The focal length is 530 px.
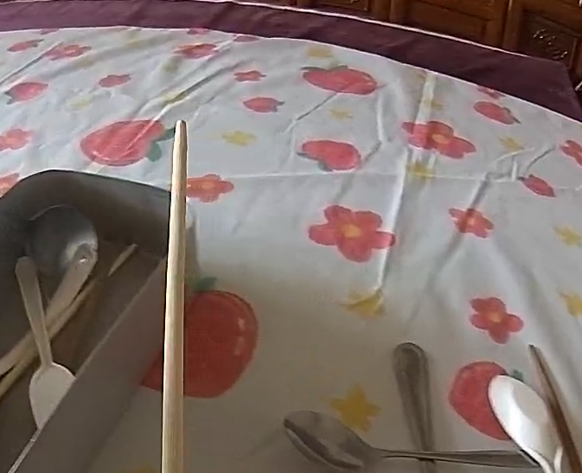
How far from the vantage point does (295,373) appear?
10.43 inches

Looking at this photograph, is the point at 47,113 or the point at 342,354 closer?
the point at 342,354

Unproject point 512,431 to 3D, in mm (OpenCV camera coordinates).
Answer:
(117, 90, 242)

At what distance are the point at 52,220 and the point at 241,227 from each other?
4.83 inches

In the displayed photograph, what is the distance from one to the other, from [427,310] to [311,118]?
0.234 metres

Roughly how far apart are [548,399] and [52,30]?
77.2cm

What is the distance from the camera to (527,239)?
0.377 m

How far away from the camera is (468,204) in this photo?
15.75 inches

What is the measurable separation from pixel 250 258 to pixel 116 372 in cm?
12.9

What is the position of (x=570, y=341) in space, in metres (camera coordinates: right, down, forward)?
(0.181, 0.054, 0.304)

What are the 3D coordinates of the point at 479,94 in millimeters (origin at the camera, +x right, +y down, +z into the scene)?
(221, -172, 580)

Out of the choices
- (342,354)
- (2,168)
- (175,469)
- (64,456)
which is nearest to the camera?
(175,469)

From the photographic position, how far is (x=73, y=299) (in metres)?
0.282

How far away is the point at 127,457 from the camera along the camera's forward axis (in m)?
0.219

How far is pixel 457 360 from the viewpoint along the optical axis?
0.282m

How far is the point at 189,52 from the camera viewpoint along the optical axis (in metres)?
0.605

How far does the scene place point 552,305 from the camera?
327 millimetres

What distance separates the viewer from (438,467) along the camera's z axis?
0.231 m

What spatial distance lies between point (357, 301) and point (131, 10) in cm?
108.6

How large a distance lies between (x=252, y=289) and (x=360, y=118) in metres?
0.247

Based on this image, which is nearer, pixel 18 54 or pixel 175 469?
pixel 175 469

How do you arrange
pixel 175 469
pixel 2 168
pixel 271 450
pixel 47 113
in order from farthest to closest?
pixel 47 113 → pixel 2 168 → pixel 271 450 → pixel 175 469

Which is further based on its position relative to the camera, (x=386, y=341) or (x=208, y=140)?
(x=208, y=140)
